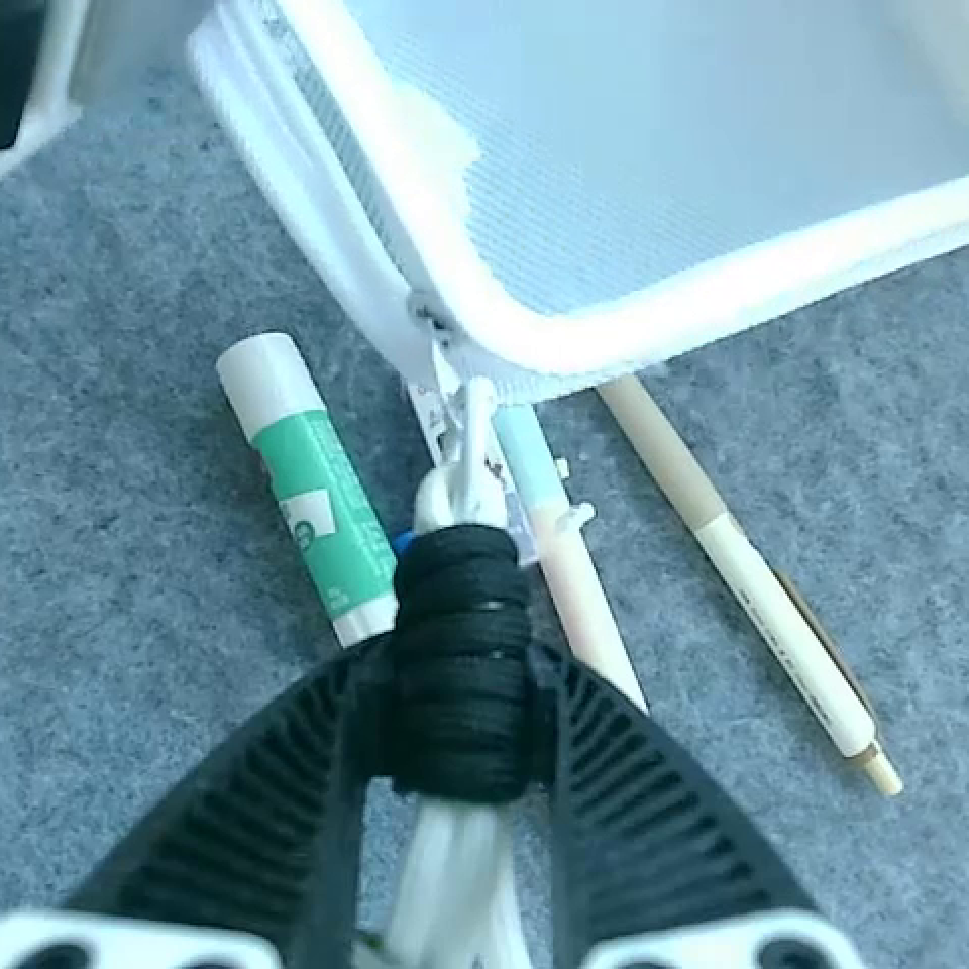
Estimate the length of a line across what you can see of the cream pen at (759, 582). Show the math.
True span ≈ 1.2 cm
Endpoints: (736, 599), (776, 571)
Span in pixels = √((776 - 736)² + (599 - 571)²) = 49 px
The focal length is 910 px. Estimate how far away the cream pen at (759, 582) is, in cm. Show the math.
Distance = focal length × true span / span in pixels = 910 × 1.2 / 49 = 22.3 cm
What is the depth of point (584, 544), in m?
0.218
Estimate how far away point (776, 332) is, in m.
0.239
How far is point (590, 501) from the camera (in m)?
0.226
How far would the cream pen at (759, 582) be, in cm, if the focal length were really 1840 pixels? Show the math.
Distance = focal length × true span / span in pixels = 1840 × 1.2 / 49 = 45.1 cm
